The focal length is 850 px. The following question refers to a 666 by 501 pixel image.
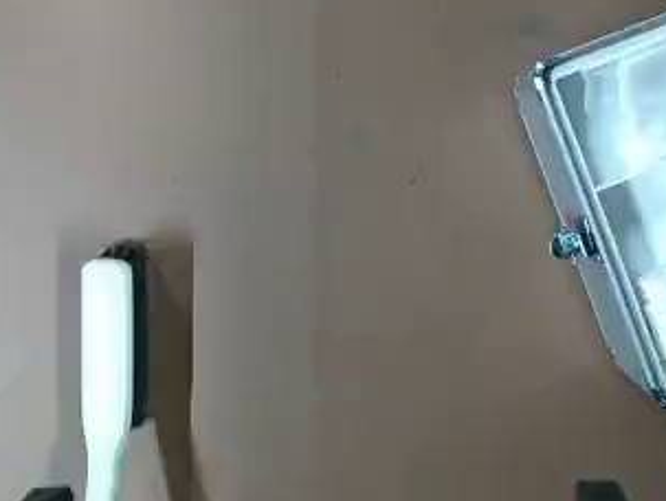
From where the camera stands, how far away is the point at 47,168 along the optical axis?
0.698m

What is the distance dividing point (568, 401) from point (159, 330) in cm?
33.5

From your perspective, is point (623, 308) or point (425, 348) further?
point (425, 348)

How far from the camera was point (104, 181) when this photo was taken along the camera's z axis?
69.6cm

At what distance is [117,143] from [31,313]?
15.5cm

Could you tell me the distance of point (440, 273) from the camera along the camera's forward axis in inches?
26.89

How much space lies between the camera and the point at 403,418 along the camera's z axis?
2.283 ft

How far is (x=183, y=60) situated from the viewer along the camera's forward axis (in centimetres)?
68.3

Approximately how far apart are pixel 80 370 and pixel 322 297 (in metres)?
0.206

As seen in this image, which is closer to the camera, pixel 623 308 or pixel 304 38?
pixel 623 308

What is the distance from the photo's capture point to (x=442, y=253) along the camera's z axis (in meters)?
0.682

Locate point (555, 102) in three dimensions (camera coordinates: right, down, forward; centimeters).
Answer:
(14.8, -9.9, 55.6)

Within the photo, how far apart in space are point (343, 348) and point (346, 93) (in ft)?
0.672

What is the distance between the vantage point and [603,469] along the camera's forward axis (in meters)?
0.688

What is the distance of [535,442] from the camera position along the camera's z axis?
0.690 meters

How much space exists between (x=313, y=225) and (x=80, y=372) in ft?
0.738

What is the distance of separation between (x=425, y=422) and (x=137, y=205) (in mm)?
291

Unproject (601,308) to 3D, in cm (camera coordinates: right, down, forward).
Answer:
(20.3, 4.4, 63.6)

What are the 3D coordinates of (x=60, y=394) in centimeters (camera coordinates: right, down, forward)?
(-22.1, 11.6, 71.4)

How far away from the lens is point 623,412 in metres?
0.682
